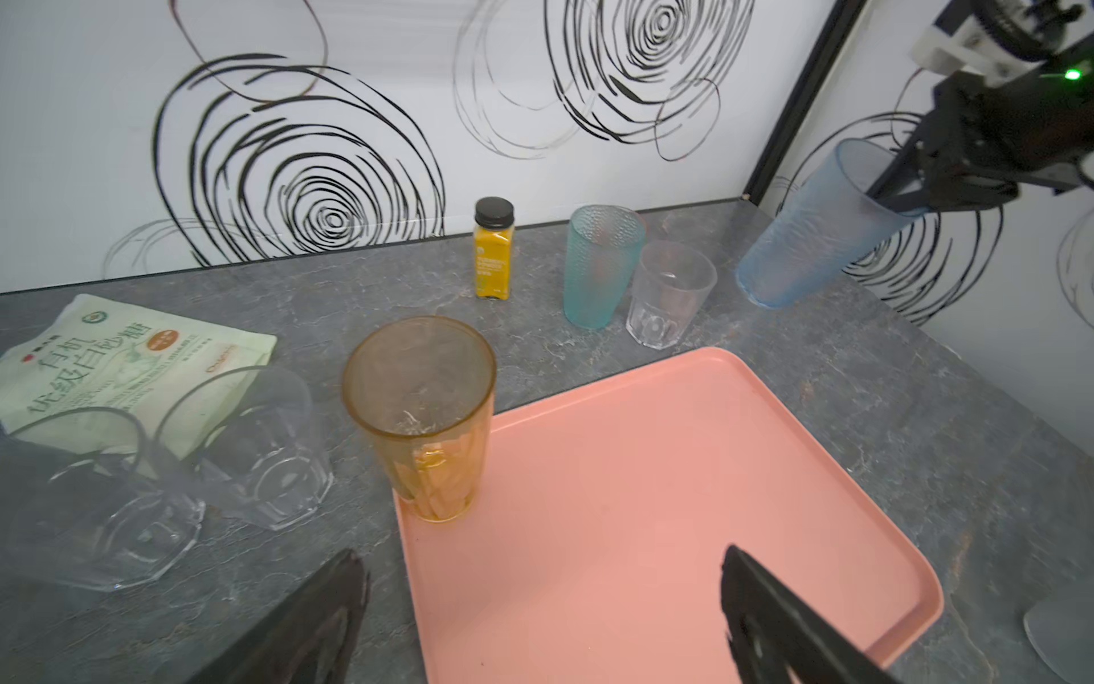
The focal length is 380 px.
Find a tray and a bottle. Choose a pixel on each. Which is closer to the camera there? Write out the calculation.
Tray: at (662, 464), depth ≈ 35.2 cm
Bottle: at (492, 207), depth ≈ 40.8 cm
Compare the depths: 35.2 < 40.8
Answer: tray
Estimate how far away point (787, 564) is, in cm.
30.6
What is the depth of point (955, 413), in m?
0.437
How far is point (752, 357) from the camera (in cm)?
46.0
